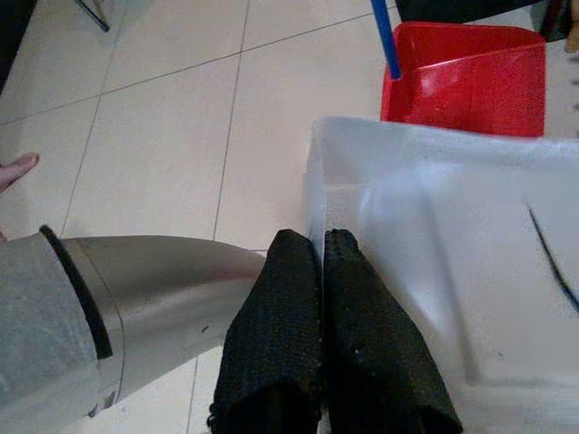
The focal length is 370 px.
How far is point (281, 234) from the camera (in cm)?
9.0
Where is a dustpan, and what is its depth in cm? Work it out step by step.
Location: (466, 76)
Edges: (386, 60), (545, 82)
Size in pixels = √((545 − 386)² + (82 − 60)²) = 161 px
Physical size ≈ 27.9 cm
Distance from the camera = focal length × physical size / size in pixels = 370 × 27.9 / 161 = 64.1 cm
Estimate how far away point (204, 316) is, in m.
0.235
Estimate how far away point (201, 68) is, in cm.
101.8
